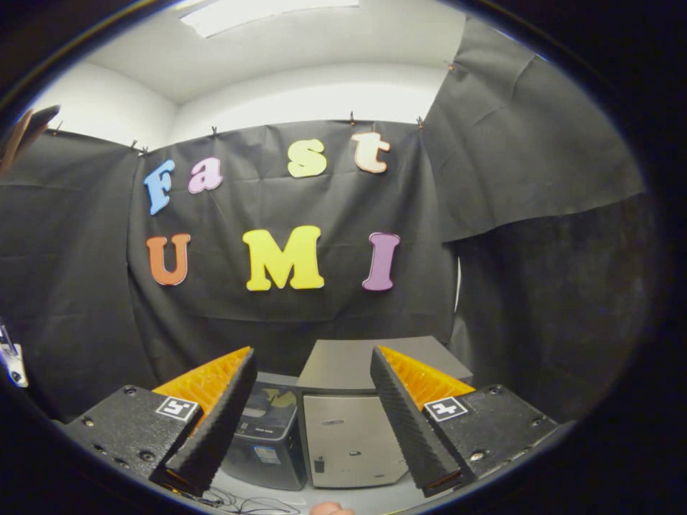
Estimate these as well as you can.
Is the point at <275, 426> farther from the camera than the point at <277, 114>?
No.
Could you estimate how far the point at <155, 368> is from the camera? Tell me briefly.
900 millimetres from the camera.
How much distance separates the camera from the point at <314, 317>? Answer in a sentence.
It's roughly 1017 millimetres from the lens.
